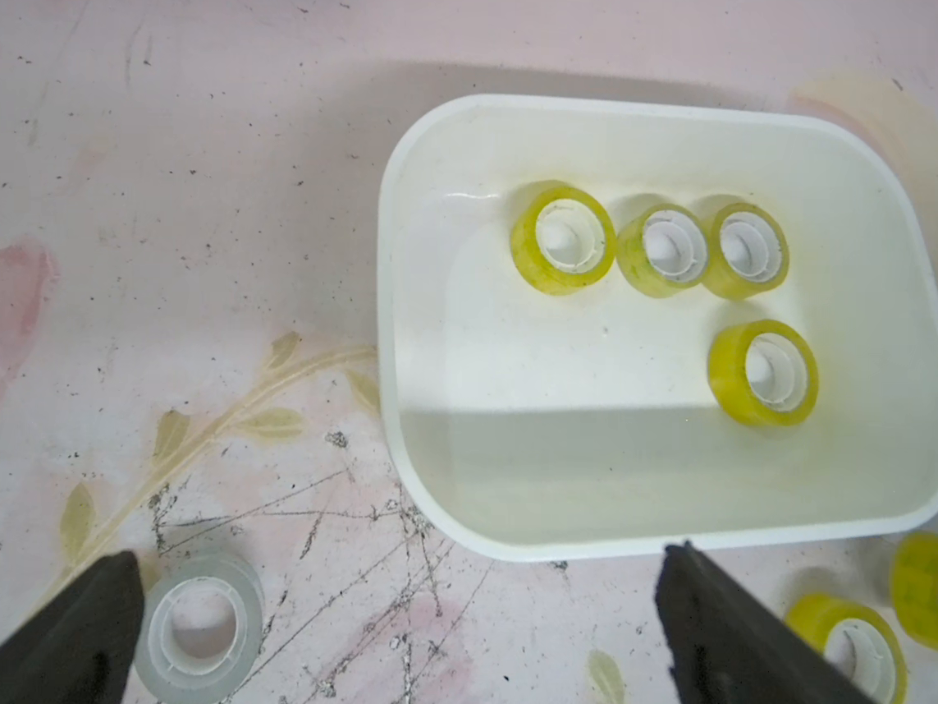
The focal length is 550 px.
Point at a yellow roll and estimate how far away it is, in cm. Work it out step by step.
Pixel: (762, 365)
Edge pixels: (708, 372), (817, 372)
Span in pixels = 817 − 708 = 109 px
True span ≈ 5.6 cm
Depth = focal length × true span / span in pixels = 550 × 5.6 / 109 = 28.3 cm
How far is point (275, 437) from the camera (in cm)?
24.1
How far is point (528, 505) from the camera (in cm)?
24.9
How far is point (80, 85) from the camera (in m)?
0.265
